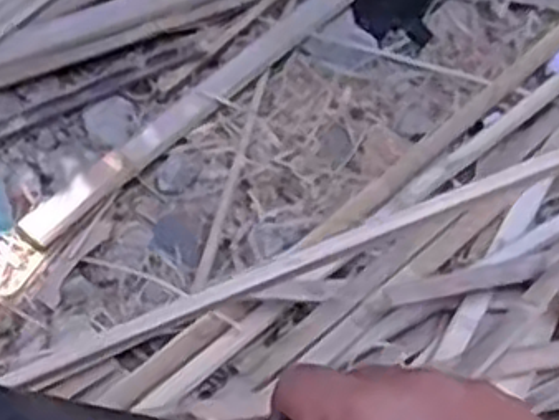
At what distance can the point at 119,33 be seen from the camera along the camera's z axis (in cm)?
105.9

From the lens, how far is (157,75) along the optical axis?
1.058 meters

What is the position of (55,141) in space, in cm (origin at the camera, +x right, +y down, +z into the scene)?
(-22.5, -6.9, 100.6)

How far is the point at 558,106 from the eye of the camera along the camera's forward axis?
3.515ft

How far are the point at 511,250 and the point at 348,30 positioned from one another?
0.355m

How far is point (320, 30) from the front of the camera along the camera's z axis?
3.775 feet

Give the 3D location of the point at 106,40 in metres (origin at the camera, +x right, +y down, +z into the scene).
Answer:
(-0.180, -0.176, 1.053)

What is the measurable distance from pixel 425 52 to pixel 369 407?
85.1 cm

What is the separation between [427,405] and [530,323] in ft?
1.664

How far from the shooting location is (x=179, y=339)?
0.880 m

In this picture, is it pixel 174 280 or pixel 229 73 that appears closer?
pixel 174 280

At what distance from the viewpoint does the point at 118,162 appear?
97.7 centimetres

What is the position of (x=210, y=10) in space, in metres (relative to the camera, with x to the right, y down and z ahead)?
(-0.076, -0.214, 1.113)

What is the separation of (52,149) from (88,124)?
47 mm

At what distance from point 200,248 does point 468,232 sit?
0.246 metres

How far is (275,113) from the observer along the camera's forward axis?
107.7 centimetres

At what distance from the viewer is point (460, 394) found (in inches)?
14.22

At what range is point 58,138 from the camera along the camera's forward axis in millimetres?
1007

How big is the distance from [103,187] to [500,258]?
14.57 inches
